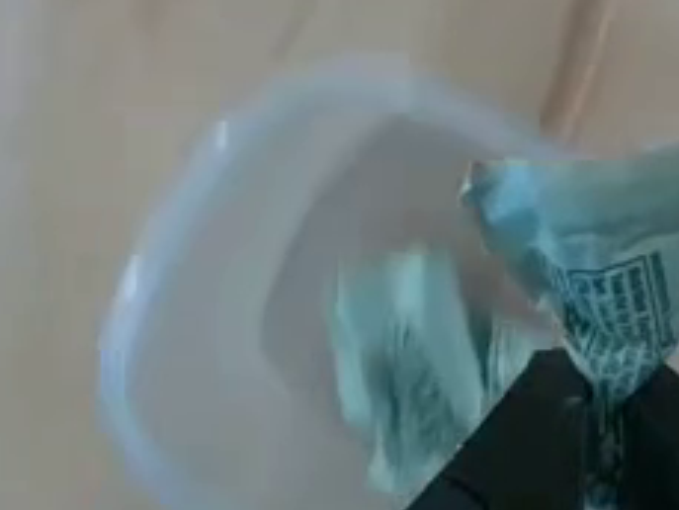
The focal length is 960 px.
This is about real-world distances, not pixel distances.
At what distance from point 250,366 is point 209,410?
0.015m

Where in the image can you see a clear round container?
(268,425)

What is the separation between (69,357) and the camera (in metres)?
0.237

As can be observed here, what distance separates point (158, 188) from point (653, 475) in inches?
6.39

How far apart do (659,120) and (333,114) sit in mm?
70

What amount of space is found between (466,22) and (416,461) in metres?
0.096

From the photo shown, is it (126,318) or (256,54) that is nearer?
(256,54)

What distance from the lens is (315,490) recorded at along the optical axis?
23.0cm

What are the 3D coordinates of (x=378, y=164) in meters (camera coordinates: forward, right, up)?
(0.209, 0.009, 0.020)

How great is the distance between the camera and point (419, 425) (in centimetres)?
21.0

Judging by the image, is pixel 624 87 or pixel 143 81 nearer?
pixel 624 87

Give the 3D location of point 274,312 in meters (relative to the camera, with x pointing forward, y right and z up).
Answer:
(0.222, -0.014, -0.013)

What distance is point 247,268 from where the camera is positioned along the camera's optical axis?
22.2 cm

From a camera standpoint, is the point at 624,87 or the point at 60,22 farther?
the point at 60,22

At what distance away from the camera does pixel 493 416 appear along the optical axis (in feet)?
0.285

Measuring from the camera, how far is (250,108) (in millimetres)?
214

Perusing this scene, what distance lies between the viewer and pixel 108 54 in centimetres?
21.9

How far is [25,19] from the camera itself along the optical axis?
8.74 inches
